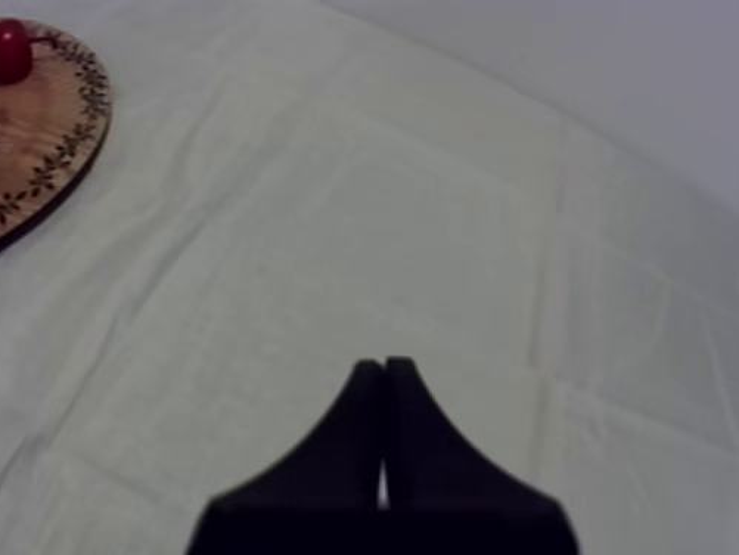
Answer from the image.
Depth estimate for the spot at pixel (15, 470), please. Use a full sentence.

The distance from the camera to the spot at pixel (15, 470) comes out to 23.2 cm.

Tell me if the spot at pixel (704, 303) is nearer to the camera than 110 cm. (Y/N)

Y

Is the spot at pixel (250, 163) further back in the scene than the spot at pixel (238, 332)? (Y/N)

Y

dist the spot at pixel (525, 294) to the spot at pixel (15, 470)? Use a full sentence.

Going straight from the spot at pixel (525, 294) to the spot at pixel (15, 470) covers 33.1 cm.

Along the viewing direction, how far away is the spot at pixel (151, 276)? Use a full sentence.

The z-distance from the camera to the spot at pixel (151, 276) is 32.7 cm.

